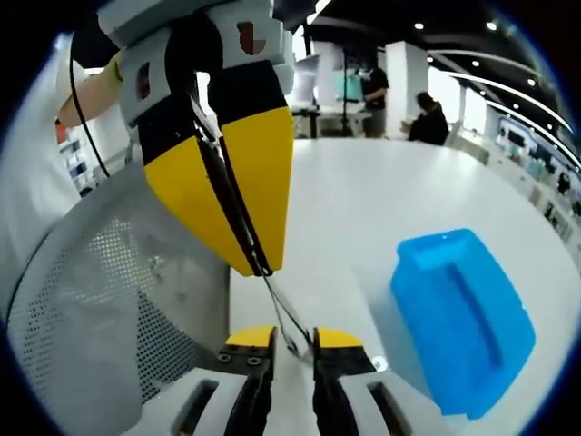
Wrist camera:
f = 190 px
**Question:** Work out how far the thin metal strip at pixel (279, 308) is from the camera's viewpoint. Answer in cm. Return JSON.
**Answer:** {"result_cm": 17.1}

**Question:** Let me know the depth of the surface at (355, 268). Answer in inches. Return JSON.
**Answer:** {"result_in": 7.9}

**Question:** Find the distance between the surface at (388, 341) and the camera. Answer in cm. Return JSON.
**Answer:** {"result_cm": 13.4}

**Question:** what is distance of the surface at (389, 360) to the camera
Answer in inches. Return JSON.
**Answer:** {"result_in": 4.7}

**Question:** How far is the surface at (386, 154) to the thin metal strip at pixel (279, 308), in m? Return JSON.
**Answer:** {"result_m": 0.540}

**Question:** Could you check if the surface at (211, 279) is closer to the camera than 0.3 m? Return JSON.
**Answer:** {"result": true}

